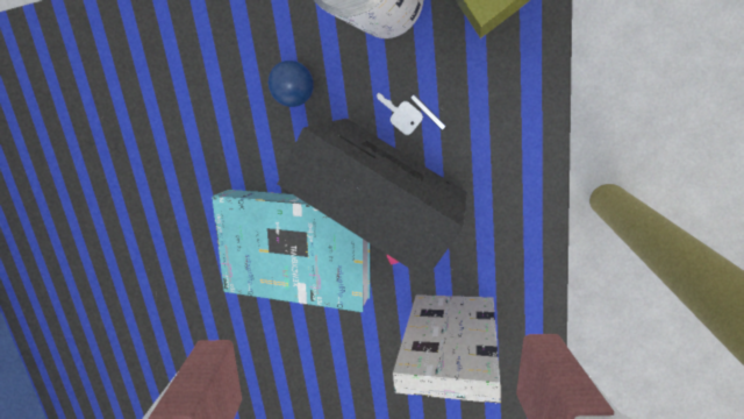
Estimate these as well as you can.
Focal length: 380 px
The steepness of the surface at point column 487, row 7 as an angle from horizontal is 0°.
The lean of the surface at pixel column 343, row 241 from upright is 90°.
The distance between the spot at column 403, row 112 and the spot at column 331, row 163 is 4 inches.
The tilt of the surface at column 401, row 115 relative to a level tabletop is 0°.
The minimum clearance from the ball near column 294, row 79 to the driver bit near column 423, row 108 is 4 inches.
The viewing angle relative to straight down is 23°.
